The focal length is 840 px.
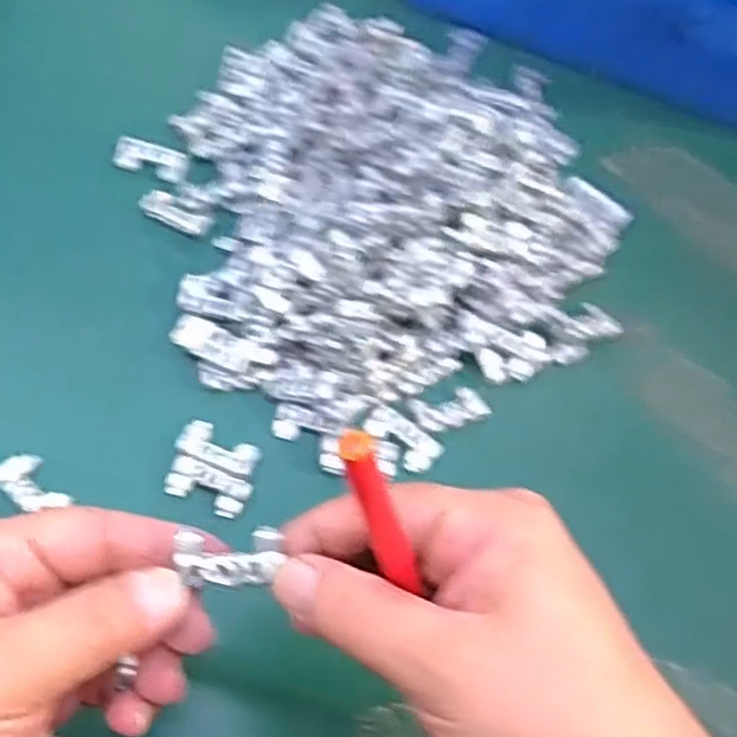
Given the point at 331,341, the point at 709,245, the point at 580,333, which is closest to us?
the point at 331,341

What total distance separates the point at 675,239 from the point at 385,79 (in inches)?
6.41

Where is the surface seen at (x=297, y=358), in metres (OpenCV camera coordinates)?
(-0.033, -0.003, 0.377)

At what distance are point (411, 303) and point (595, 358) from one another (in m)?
0.095

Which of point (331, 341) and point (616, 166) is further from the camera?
point (616, 166)

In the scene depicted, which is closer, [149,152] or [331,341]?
[331,341]

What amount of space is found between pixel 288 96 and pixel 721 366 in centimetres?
24.5

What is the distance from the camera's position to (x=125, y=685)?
0.729 ft

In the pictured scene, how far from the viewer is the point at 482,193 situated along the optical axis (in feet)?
1.331

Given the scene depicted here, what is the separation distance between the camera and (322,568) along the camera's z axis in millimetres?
227

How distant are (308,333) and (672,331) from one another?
7.07 inches

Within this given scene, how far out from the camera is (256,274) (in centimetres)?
38.5

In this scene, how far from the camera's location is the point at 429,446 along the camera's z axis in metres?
0.372

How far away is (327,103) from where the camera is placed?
0.440 m

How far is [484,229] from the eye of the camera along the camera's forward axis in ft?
1.317

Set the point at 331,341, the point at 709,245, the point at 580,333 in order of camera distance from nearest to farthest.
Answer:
the point at 331,341
the point at 580,333
the point at 709,245

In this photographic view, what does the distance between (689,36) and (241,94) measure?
22.2 cm

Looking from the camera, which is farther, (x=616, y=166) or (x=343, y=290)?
(x=616, y=166)

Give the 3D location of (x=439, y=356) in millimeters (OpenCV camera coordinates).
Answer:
(28, -3, 395)

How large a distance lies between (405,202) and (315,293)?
0.058 metres

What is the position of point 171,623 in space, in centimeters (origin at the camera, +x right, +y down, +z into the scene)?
(-5.4, 7.0, 21.7)

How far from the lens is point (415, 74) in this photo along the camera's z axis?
1.512ft

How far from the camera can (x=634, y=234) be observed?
44.9 centimetres
